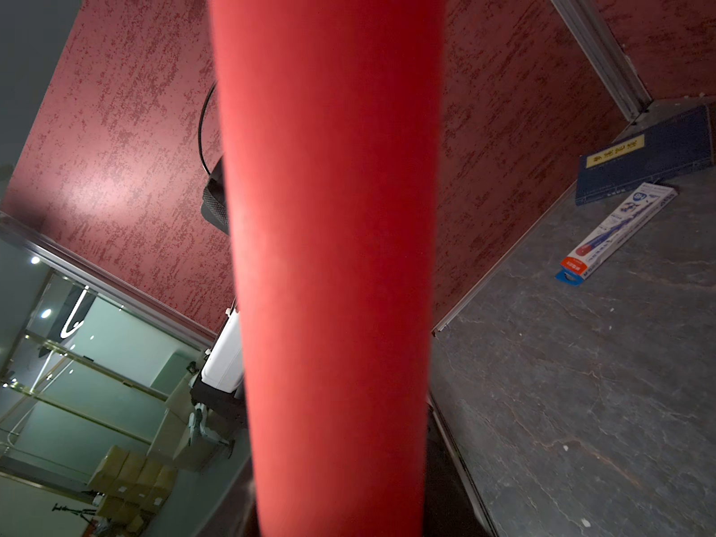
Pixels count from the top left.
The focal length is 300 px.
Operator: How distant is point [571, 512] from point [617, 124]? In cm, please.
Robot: The actual distance between point [617, 124] and point [571, 512] is close to 74 centimeters.
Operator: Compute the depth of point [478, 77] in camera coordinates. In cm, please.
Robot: The depth of point [478, 77] is 63 centimeters.
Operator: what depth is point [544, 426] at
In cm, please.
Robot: In camera coordinates, point [544, 426] has a depth of 49 centimeters.
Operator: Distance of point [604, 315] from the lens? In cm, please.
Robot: From the viewpoint of this photo, point [604, 315] is 51 centimeters away.
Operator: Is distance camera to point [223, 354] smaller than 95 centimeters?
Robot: yes
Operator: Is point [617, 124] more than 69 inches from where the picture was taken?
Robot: no
